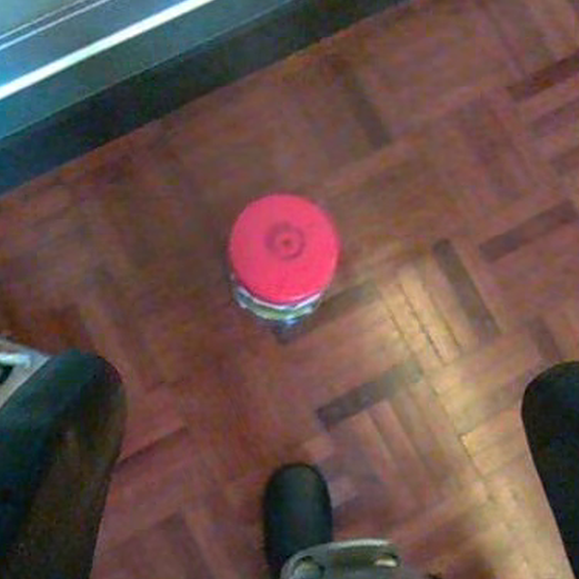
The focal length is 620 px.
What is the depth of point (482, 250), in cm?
69.7
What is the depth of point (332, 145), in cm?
69.8
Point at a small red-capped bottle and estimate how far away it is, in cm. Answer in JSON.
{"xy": [284, 257], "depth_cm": 56.9}
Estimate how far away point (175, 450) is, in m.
0.658
